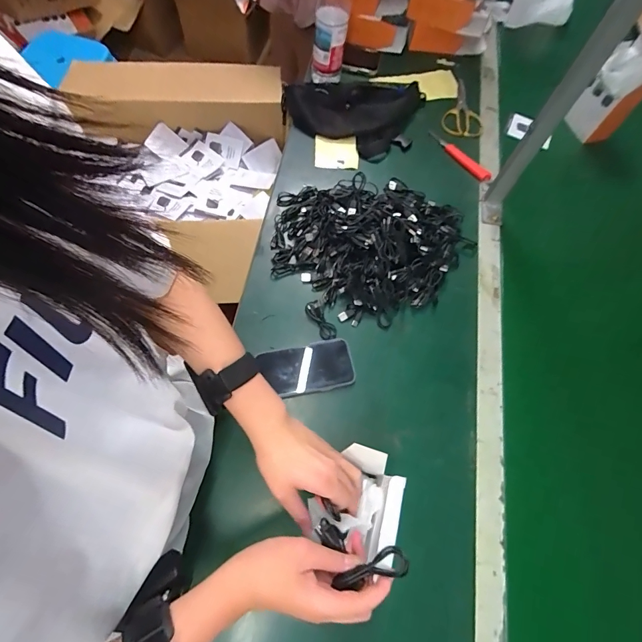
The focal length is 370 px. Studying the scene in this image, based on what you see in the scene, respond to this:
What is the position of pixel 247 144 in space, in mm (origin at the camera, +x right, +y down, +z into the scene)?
(-184, -442, 935)

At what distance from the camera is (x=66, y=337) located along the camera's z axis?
224 mm

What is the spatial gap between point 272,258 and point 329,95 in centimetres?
40.9

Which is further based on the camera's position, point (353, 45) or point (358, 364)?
point (353, 45)

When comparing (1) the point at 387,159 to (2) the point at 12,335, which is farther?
(1) the point at 387,159

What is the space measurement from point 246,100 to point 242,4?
1.20m

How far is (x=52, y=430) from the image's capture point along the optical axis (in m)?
0.21

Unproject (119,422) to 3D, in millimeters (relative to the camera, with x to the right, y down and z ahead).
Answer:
(-144, 73, 267)

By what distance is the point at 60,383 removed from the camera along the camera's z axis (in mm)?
224

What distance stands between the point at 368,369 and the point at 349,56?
29.37 inches

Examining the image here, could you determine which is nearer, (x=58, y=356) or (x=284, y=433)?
(x=58, y=356)

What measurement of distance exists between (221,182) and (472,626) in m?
0.94

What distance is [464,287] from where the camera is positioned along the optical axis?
654 millimetres

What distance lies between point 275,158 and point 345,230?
451 millimetres

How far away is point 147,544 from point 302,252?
0.46 metres

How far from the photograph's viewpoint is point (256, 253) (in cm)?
65.1

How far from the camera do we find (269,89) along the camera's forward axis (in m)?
0.88

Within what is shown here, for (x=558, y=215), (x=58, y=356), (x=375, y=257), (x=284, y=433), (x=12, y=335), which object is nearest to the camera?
(x=12, y=335)

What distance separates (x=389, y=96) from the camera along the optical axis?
2.607 ft

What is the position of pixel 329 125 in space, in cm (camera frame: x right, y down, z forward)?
(1.7, -40.8, 77.9)

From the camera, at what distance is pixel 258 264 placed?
2.105ft

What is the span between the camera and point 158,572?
1.088 ft

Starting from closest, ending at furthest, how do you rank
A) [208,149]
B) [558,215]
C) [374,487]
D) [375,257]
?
[374,487], [375,257], [558,215], [208,149]
